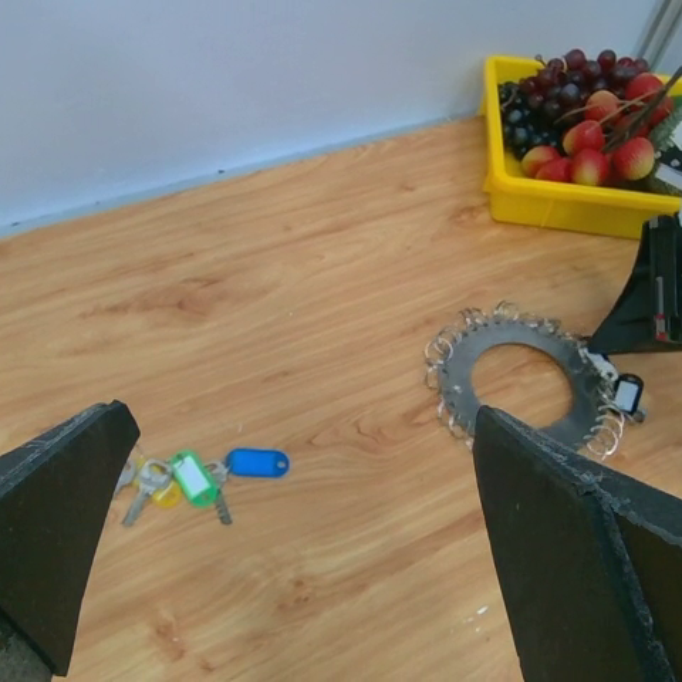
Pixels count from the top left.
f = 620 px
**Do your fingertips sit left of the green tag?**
No

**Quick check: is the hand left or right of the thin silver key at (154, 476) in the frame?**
Right

